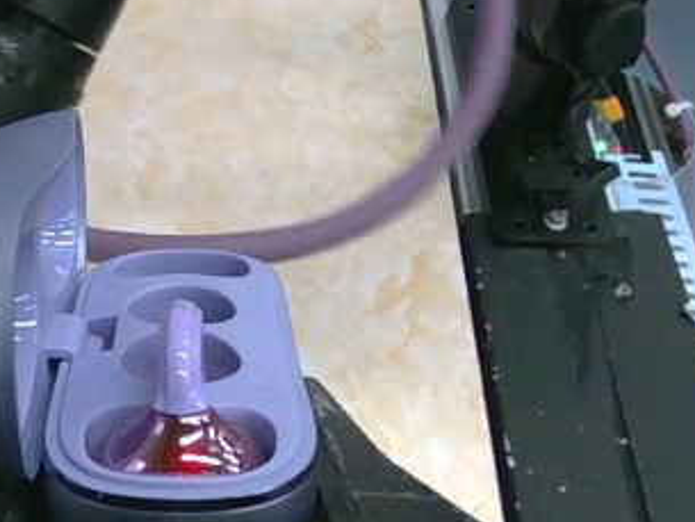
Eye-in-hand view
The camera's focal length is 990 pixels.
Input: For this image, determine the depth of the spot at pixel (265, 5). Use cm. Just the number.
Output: 65.1
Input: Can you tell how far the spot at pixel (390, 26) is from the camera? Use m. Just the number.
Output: 0.661
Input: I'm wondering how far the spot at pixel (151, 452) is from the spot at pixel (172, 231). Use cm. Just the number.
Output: 44.6
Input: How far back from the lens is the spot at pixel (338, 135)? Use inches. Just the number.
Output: 23.4
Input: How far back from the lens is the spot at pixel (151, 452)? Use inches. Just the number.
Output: 3.6
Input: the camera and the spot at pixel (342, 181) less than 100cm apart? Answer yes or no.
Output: Yes
